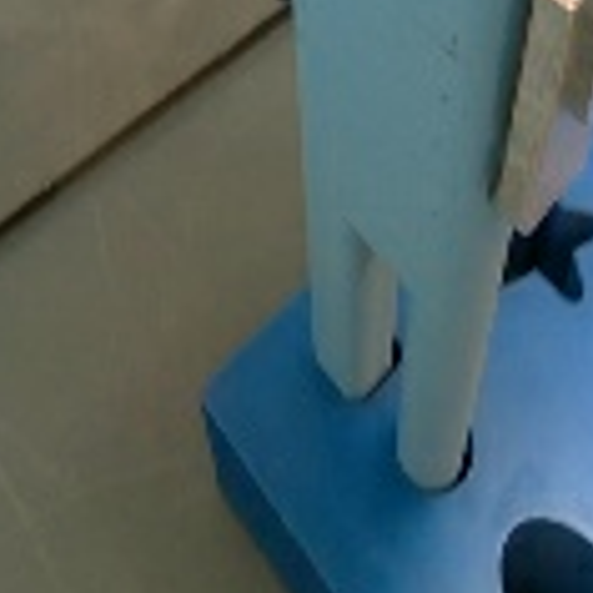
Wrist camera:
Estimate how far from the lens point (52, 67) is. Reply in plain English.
Depth: 33.9 centimetres.
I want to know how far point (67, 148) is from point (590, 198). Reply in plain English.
About 21.8 centimetres.
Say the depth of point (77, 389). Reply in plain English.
30.9 centimetres, roughly.
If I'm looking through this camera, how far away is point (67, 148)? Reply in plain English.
That's 34.8 centimetres.
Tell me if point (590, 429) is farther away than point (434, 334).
yes
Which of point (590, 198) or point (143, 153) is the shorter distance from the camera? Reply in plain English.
It's point (590, 198).
